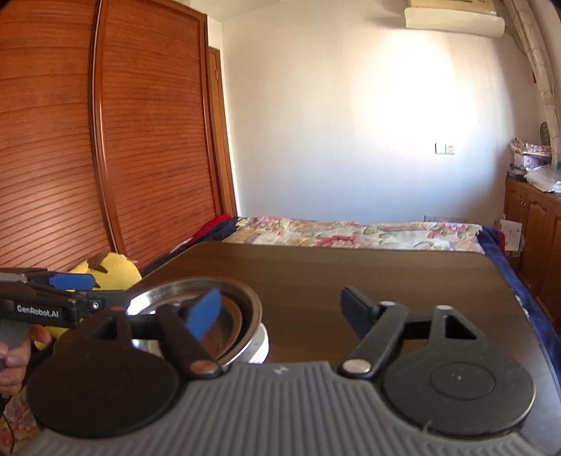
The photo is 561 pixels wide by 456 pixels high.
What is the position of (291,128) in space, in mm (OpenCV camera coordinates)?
(81, -886, 2145)

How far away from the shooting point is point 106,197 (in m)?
0.817

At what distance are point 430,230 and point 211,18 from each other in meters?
2.676

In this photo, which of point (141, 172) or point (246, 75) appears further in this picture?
point (246, 75)

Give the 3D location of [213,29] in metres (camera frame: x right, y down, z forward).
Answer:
(-0.683, -1.986, 1.931)

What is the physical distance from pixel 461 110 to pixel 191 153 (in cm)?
199.2

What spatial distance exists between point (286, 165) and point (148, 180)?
1449 millimetres

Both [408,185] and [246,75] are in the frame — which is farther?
[246,75]

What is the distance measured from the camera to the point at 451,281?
345mm

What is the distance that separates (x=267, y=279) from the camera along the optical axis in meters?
0.437

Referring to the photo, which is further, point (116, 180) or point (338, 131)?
point (338, 131)

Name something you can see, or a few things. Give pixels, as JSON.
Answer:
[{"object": "white plate", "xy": [259, 346]}]

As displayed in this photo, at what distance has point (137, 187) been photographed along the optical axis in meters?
0.960

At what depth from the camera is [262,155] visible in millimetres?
2332

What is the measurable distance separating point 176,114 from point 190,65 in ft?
1.074

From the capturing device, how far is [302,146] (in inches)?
85.14

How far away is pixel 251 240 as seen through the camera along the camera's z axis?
1.313 m

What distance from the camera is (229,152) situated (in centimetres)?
242.0
